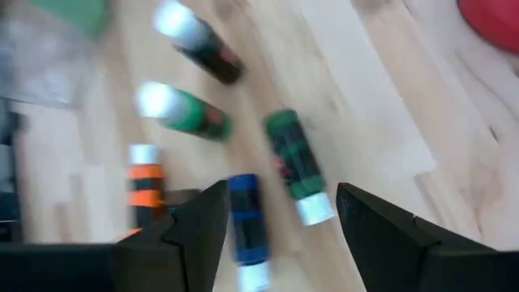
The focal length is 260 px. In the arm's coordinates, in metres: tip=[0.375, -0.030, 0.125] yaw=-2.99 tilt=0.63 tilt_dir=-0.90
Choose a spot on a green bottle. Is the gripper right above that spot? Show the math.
Green bottle: pixel (293, 165)
Where the gripper would land: (320, 193)
Offset right in the image ≈ -0.021 m
Offset up in the image ≈ 0.023 m
Image right, in the arm's axes = (cos(yaw), sin(yaw)) = (cos(-2.99), sin(-2.99)) = (-0.989, -0.151)
Image up, in the arm's axes = (-sin(yaw), cos(yaw)) = (0.151, -0.989)
Move = offset right × image right + offset up × image up = -0.021 × (-0.989, -0.151) + 0.023 × (0.151, -0.989) = (0.024, -0.020) m
Goal = tip + move = (0.375, -0.030) + (0.024, -0.020) = (0.399, -0.050) m
Distance to move = √(0.024² + (-0.020)²) = 0.031 m
Lined up (within 0.02 m)? 0.031 ≥ 0.02, so no
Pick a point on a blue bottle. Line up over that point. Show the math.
Blue bottle: pixel (247, 227)
Where the gripper would land: (320, 193)
Offset right in the image ≈ -0.062 m
Offset up in the image ≈ -0.028 m
Image right, in the arm's axes = (cos(yaw), sin(yaw)) = (cos(-2.99), sin(-2.99)) = (-0.989, -0.151)
Image up, in the arm's axes = (-sin(yaw), cos(yaw)) = (0.151, -0.989)
Move = offset right × image right + offset up × image up = -0.062 × (-0.989, -0.151) + (-0.028) × (0.151, -0.989) = (0.057, 0.037) m
Goal = tip + move = (0.375, -0.030) + (0.057, 0.037) = (0.432, 0.007) m
Distance to move = √(0.057² + 0.037²) = 0.068 m
Lined up to begin with (within 0.02 m)? 0.068 ≥ 0.02, so no
